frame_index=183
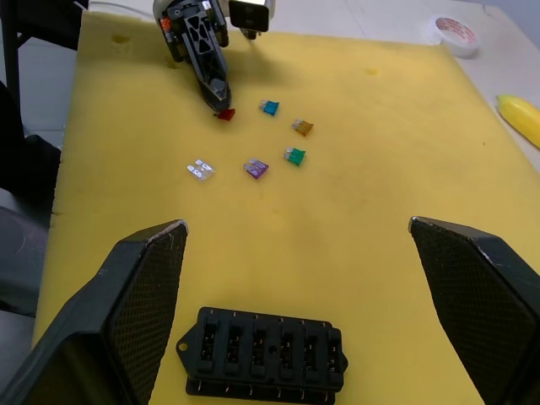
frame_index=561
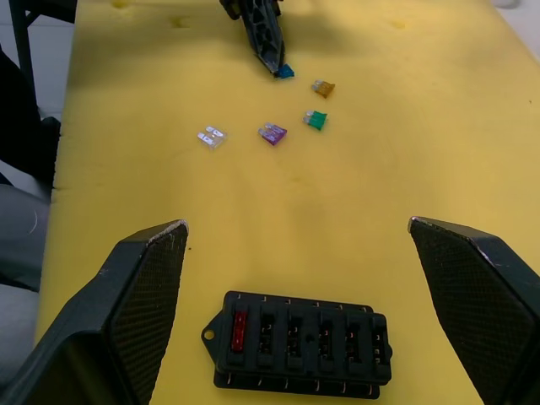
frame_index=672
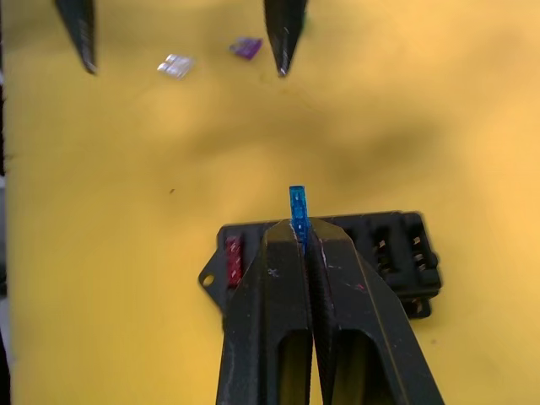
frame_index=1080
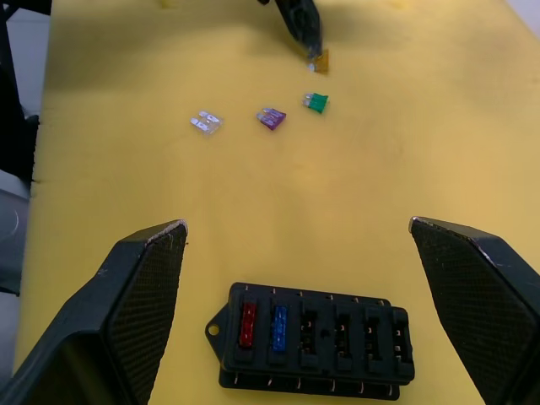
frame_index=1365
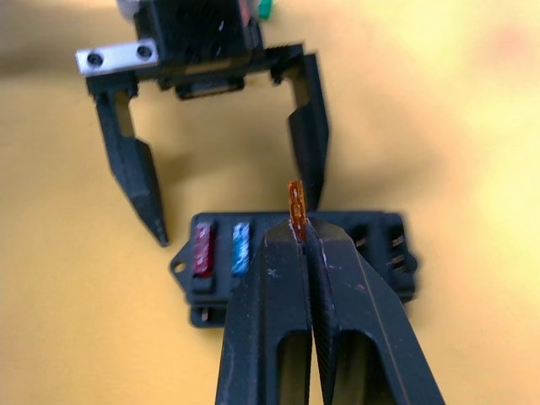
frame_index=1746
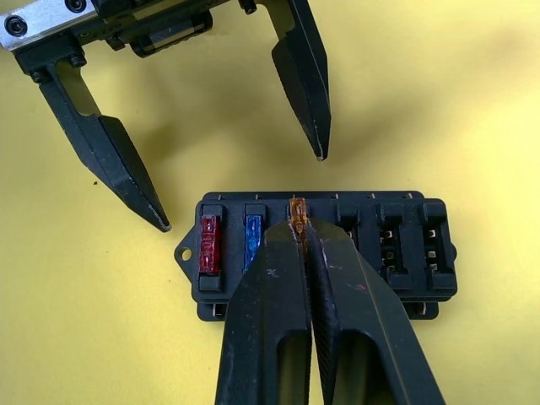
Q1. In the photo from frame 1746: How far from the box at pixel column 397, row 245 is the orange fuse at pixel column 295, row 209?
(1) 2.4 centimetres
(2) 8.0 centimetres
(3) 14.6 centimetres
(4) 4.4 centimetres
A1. 4

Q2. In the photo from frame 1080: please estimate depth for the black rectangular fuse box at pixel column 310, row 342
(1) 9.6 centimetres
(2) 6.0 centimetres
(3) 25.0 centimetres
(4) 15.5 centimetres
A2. 4

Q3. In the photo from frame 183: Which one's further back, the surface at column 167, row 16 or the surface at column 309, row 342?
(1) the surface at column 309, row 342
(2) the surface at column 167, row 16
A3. 2

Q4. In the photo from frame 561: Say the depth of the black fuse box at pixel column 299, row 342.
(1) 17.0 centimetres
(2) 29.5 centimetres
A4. 1

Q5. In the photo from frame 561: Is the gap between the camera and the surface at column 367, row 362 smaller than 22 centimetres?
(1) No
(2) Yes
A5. 2

